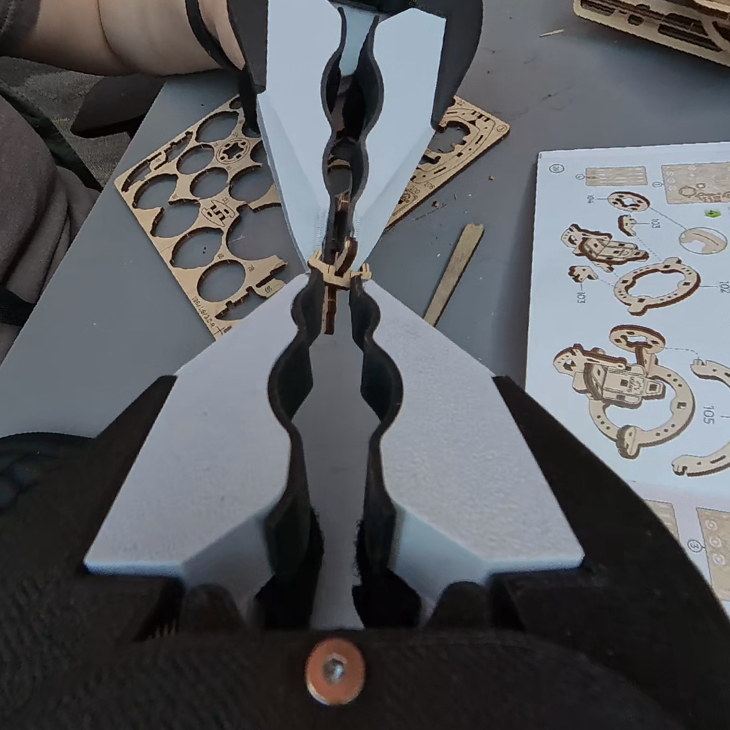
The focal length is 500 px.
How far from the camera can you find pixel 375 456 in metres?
0.081

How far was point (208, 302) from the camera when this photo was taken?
243 mm

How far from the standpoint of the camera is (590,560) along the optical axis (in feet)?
0.224

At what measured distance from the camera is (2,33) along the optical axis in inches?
12.40

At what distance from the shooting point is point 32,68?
2007 mm

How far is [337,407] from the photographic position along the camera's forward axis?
0.210 metres

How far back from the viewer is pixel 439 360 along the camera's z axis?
0.101 meters

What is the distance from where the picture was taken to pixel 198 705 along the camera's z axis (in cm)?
5.0

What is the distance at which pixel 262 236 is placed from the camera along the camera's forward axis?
26.2cm
